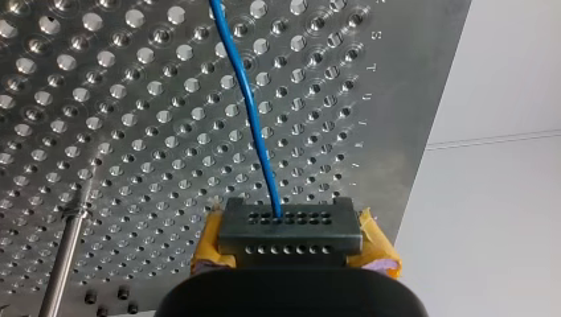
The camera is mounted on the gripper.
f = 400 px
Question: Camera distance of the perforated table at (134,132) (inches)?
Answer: 9.6

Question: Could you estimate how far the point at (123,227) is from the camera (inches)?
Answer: 12.1

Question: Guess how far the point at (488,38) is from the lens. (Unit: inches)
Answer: 39.8

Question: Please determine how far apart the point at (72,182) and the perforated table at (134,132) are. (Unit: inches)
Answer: 2.5

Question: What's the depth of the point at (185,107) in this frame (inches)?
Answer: 9.3

